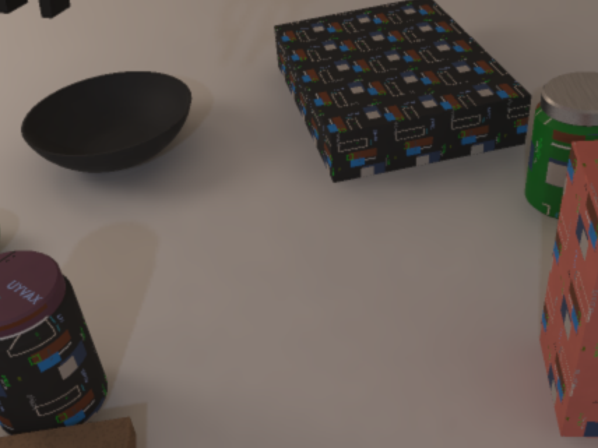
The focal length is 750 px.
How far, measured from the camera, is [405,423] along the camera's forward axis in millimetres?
521

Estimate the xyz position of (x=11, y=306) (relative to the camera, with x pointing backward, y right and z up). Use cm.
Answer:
(-47.2, -18.6, -5.3)

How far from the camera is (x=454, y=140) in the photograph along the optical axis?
0.771 meters

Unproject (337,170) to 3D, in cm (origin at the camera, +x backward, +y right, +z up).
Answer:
(-76.1, 3.8, 5.3)

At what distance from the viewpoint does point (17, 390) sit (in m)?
0.490

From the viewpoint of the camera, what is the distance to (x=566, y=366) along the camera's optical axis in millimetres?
487

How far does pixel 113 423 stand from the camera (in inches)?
20.19

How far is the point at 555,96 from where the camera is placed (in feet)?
2.109

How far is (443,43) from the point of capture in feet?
2.859

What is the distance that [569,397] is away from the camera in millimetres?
479

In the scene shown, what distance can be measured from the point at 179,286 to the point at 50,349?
18.6cm
